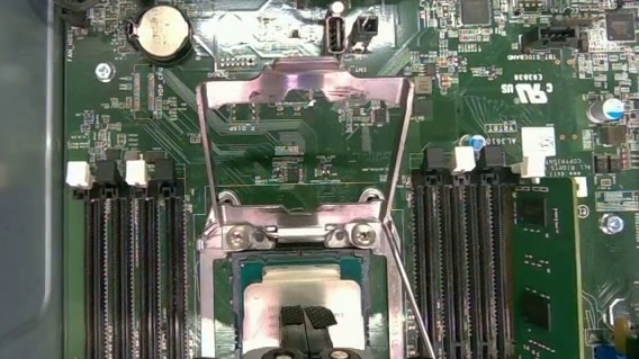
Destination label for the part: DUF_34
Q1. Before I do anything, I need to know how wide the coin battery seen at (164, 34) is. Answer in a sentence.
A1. I'd say 0.023 meters.

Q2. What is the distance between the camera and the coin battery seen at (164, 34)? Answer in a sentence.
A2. It's 0.169 meters away.

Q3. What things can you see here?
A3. Motherboard, processor, metal socket frame, memory slots, memory module, coin battery, gripper tips

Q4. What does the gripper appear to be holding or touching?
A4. It seems to be at the silver processor

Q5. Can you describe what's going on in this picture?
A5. A green computer motherboard is seen from above, with its processor socket near the bottom centre and the metal frame swung open. Black memory slots stand on both sides, and a green memory module sits on the right. Black textured gripper tips reach in from the bottom edge over the processor.

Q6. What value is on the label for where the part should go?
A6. DUF_34

